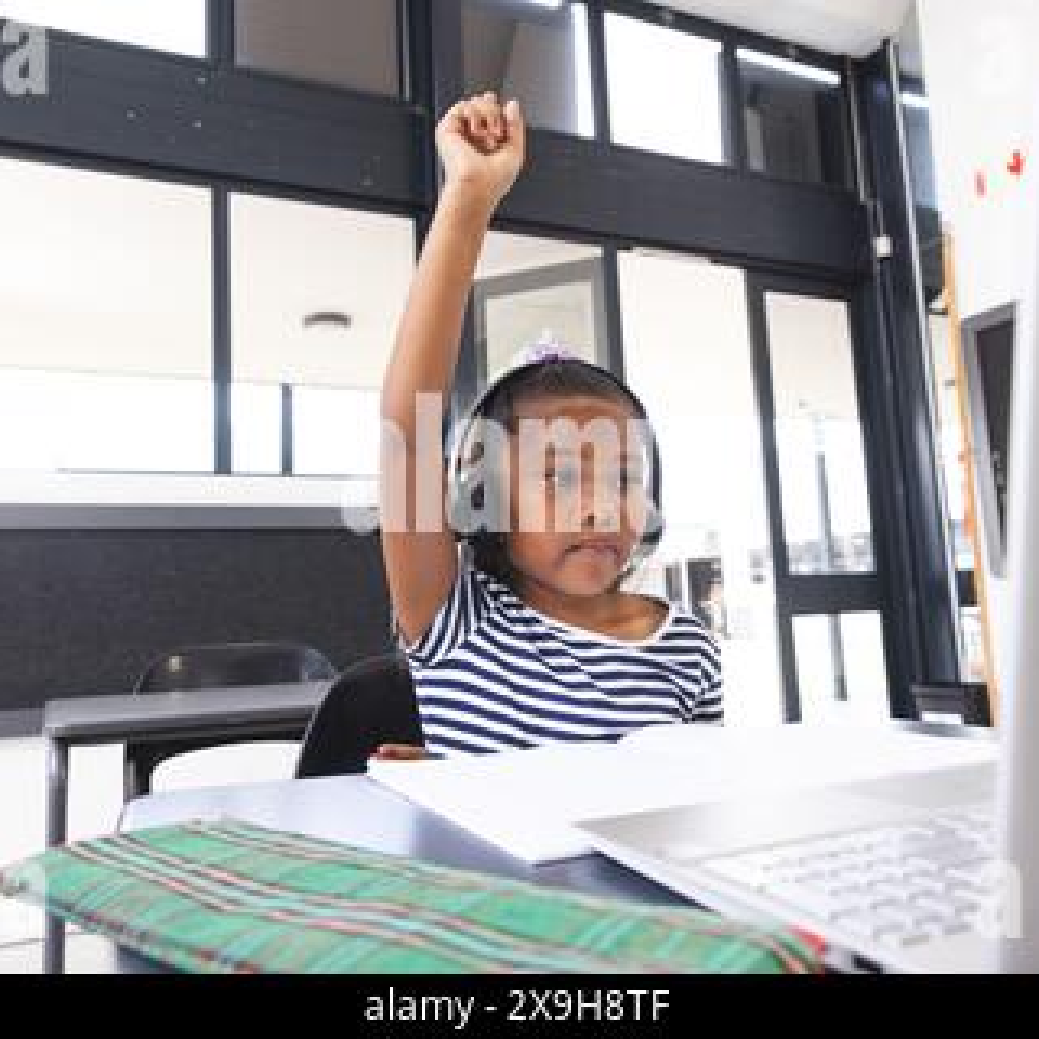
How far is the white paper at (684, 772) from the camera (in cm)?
56.5
